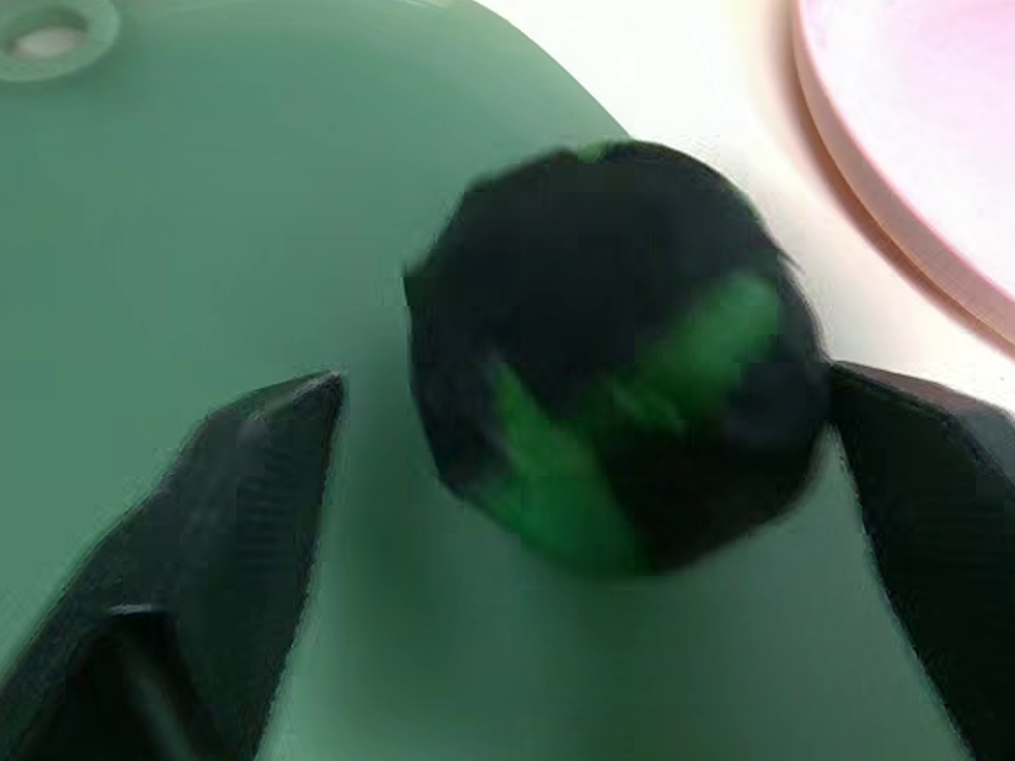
the dark green-black ball z-depth (inches) ... 3
breadth of the dark green-black ball (inches) ... 2
